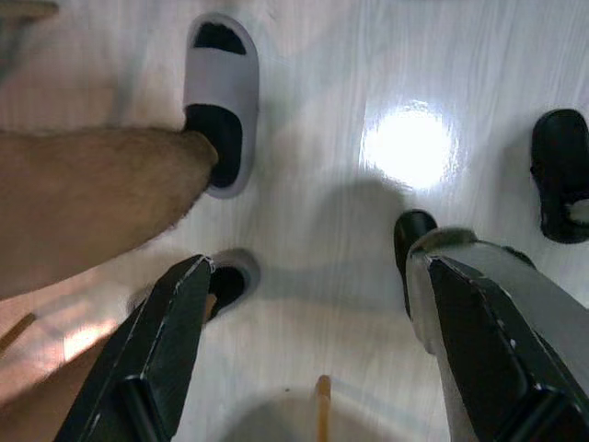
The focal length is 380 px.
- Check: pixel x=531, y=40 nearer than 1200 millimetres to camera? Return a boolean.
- true
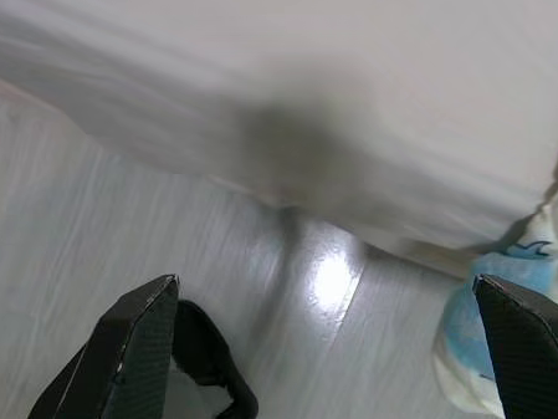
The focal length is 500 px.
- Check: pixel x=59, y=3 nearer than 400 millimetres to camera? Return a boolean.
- true
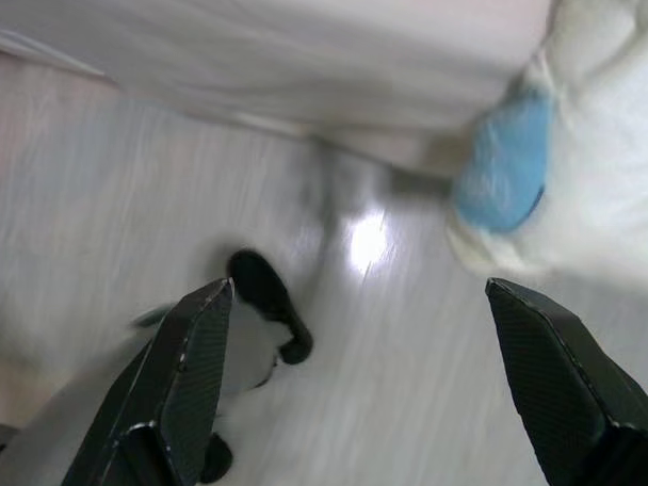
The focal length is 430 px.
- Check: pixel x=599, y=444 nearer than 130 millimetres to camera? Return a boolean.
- true
